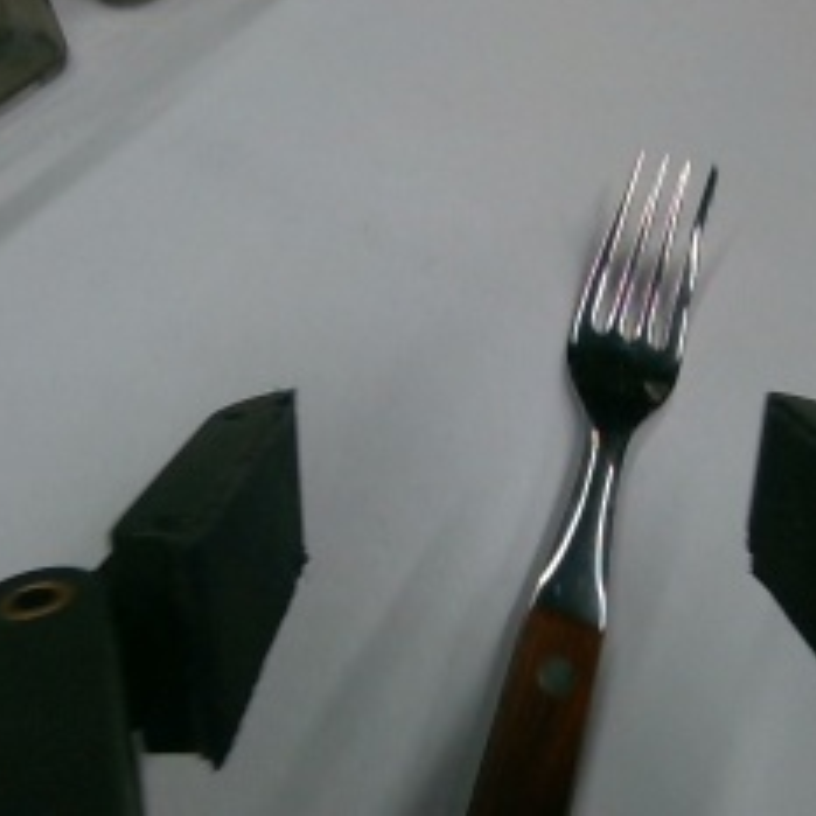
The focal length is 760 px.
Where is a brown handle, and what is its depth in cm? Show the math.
Pixel: (527, 772)
Endpoints: (498, 709), (583, 731)
Apparent size = √((583 − 498)² + (731 − 709)²) = 88 px
True size ≈ 1.4 cm
Distance from the camera = focal length × true size ÷ apparent size = 760 × 1.4 ÷ 88 = 12.1 cm
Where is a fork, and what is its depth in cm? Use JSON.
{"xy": [625, 344], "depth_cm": 16.1}
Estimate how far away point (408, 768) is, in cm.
11.6
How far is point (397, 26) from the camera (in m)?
0.220
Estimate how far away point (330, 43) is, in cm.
21.3
